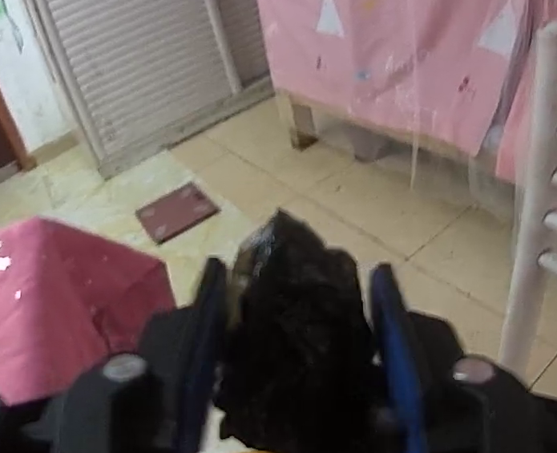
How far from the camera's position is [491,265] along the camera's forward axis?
1.219 m

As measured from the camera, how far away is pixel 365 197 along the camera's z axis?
1586mm

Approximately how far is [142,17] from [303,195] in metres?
1.041

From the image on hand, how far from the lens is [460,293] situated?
1.185 m

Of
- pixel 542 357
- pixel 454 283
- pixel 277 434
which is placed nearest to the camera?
pixel 277 434

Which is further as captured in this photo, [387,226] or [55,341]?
[387,226]

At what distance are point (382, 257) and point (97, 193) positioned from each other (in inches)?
51.31

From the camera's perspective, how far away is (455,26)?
109.5 centimetres

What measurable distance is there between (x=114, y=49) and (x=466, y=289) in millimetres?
1641

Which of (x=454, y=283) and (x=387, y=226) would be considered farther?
(x=387, y=226)

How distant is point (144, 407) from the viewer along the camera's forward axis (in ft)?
0.254

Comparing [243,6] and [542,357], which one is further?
[243,6]

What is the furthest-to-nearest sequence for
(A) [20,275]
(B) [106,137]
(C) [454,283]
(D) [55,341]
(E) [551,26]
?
(B) [106,137] → (C) [454,283] → (A) [20,275] → (D) [55,341] → (E) [551,26]

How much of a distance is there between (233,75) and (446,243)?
4.530 ft

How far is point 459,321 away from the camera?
111.9 centimetres

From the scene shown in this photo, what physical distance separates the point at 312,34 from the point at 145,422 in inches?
60.31

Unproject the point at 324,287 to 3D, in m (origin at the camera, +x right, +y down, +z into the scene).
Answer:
(0.010, 0.013, 0.106)

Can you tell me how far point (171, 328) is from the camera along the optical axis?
0.096 meters

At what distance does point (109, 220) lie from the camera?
1865 millimetres

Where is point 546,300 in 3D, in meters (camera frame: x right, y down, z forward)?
(0.652, 0.199, 1.079)

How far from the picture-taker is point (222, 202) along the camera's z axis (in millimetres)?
1775

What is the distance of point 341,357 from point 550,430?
0.047m

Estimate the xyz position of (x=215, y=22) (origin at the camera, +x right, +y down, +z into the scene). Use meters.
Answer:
(-0.290, -0.915, 2.084)
